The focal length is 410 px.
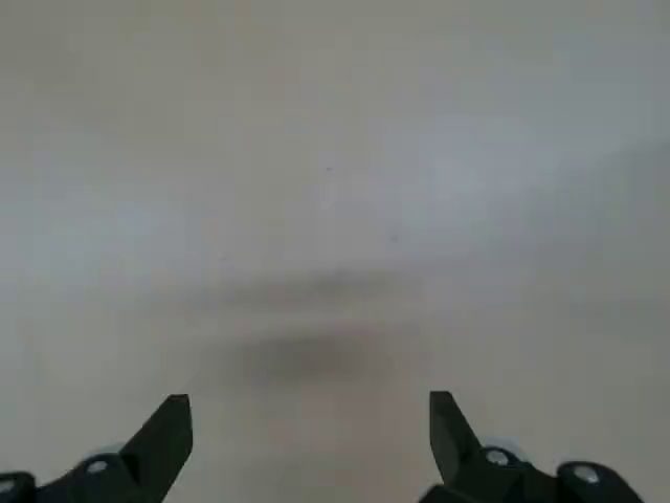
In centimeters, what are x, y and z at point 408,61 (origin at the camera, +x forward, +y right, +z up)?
(41.4, 7.4, 19.7)

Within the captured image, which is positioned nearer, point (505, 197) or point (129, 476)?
point (129, 476)

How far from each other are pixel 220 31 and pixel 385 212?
268mm

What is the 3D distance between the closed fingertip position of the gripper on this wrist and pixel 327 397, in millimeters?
313

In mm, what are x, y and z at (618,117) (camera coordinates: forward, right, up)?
(388, 272, 131)

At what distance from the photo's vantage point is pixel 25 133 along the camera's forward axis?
482 mm

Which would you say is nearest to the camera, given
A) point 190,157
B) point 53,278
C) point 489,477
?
point 489,477

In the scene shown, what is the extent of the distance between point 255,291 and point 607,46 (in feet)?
1.41

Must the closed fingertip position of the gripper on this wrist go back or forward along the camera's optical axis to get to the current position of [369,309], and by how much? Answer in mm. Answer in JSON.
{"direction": "forward", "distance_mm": 281}

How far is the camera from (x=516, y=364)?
41.8 cm

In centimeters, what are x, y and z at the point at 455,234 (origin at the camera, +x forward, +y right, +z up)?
(41.9, 12.3, 2.0)

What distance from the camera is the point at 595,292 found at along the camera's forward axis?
1.318 ft

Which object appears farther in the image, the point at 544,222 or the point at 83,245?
the point at 83,245

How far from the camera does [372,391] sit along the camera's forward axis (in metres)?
0.44

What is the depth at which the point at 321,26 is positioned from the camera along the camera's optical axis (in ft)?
1.39

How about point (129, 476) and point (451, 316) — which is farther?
point (451, 316)

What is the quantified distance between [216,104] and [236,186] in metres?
0.09

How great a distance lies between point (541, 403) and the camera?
416mm

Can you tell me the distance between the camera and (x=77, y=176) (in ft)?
1.56

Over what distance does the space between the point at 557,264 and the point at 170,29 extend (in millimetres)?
486

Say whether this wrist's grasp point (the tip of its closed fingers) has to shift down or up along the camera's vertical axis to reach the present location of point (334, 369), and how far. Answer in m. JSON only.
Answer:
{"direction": "down", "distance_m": 0.073}

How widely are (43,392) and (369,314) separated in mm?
423

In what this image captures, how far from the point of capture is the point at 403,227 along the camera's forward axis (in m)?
0.43

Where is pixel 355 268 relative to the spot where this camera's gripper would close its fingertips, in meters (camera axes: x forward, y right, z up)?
(0.280, 0.029, 0.038)

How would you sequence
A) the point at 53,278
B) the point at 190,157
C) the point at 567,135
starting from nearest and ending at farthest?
the point at 567,135 → the point at 190,157 → the point at 53,278

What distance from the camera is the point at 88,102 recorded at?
0.47m

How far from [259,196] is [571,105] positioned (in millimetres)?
330
